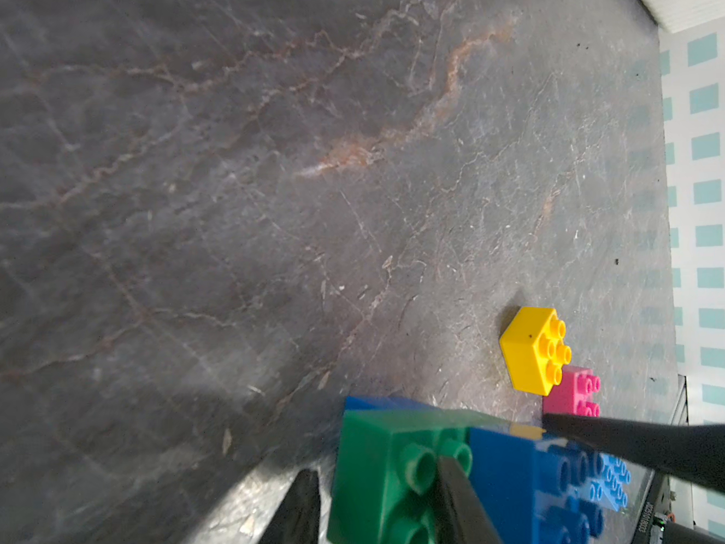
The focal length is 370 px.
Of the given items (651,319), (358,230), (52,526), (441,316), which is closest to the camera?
(52,526)

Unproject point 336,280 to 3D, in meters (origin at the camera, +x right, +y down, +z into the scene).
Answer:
(-0.009, 0.003, 0.123)

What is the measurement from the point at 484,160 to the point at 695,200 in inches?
21.69

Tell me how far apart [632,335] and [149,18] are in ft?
1.50

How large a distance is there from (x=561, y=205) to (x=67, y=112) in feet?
0.88

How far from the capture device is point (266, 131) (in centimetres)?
10.9

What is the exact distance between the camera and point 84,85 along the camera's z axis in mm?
81

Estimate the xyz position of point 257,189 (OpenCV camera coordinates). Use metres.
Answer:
(-0.030, -0.022, 0.106)

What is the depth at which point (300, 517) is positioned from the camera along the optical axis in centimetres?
7.9

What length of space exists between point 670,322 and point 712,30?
370 mm

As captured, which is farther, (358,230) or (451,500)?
(358,230)

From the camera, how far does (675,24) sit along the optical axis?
460 mm

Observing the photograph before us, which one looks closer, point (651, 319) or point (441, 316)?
point (441, 316)

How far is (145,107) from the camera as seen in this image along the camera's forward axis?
8.8cm

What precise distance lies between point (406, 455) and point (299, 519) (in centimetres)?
2.7

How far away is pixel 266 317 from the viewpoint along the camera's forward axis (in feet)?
0.35

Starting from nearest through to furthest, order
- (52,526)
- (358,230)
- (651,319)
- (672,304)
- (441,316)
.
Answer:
(52,526), (358,230), (441,316), (651,319), (672,304)

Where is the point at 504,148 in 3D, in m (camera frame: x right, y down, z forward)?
(0.078, -0.063, 0.201)

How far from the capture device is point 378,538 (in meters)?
0.08

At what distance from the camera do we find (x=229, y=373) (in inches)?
3.89

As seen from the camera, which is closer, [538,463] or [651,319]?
[538,463]

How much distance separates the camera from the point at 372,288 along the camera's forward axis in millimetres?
134

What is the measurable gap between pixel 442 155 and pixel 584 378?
0.16 m
